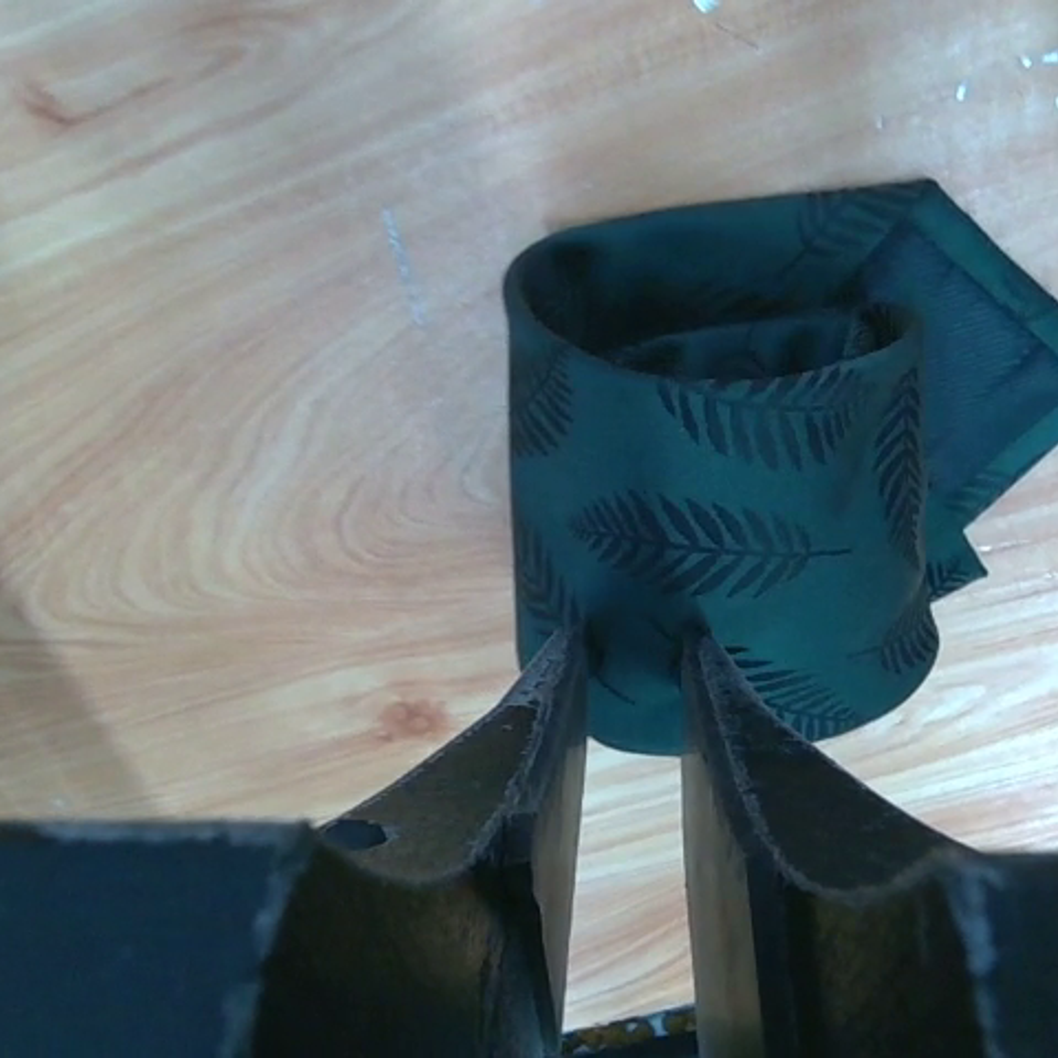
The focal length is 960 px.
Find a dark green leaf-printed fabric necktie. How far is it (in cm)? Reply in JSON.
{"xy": [765, 494], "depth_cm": 13.4}
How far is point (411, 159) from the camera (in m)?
0.171
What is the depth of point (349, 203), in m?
0.174
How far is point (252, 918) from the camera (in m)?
0.033
